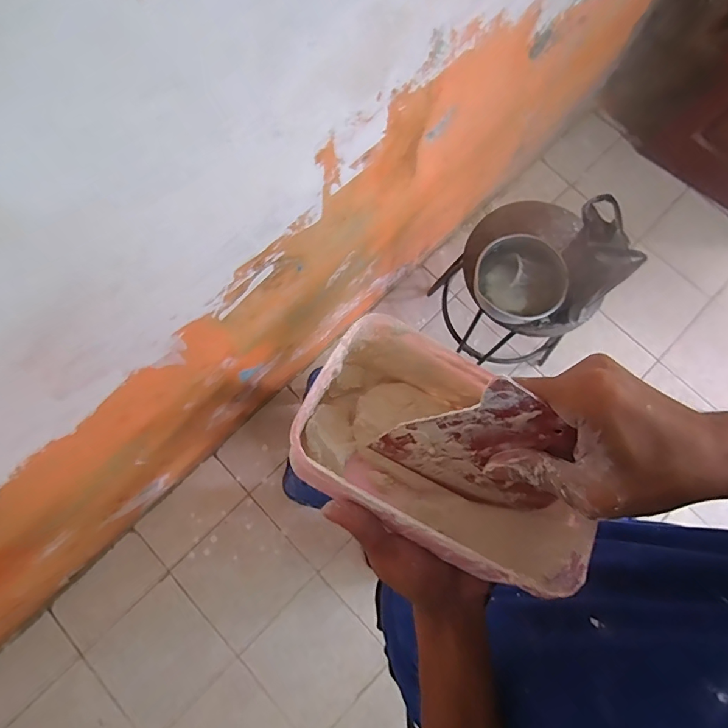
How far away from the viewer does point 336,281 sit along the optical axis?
41.12 inches

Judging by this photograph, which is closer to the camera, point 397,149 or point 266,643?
point 397,149

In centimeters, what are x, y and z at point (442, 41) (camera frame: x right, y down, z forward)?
(11.2, -45.8, 62.5)

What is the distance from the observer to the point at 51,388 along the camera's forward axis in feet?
1.807

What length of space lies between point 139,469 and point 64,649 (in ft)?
2.184

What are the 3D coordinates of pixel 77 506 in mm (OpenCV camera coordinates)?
(-600, 297, 922)

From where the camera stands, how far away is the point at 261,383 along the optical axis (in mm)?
1175

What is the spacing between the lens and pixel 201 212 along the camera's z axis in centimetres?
52.3

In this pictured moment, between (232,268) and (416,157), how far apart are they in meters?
0.444

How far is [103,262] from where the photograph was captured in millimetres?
466

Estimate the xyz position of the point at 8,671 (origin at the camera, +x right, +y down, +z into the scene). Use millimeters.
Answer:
(-951, 822, 1180)

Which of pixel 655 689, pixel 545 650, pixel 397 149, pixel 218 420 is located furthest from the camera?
pixel 218 420

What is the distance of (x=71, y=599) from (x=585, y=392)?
1.519 meters

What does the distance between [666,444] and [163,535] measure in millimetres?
1367

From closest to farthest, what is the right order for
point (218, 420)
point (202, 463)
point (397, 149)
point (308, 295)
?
1. point (397, 149)
2. point (308, 295)
3. point (218, 420)
4. point (202, 463)

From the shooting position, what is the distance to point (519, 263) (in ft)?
3.025

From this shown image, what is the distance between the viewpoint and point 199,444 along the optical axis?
1128 mm

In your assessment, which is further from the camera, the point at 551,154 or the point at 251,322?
the point at 551,154

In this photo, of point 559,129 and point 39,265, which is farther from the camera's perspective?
point 559,129

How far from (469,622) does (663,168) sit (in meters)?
1.855

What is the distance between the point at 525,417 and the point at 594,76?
4.997ft

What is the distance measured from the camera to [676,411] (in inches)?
8.78

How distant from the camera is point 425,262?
1.496 meters
